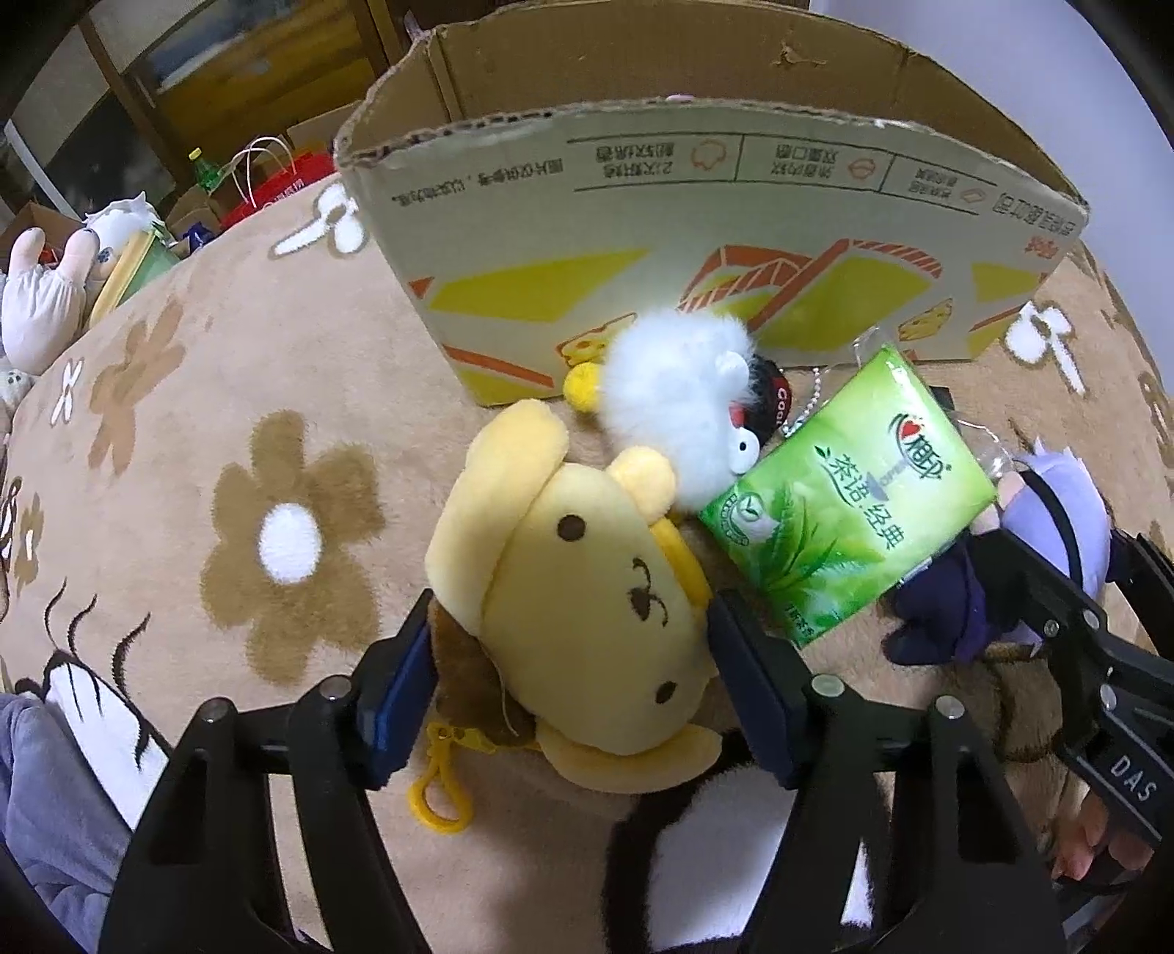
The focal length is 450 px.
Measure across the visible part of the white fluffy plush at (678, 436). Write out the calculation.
Physical size ≈ 5.7 cm
Edge pixels: (671, 310), (683, 510)
Size in the image = √((683 - 671)² + (510 - 310)²) = 200 px
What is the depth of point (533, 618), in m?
0.098
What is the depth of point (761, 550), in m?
0.115
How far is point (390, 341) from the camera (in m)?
0.182
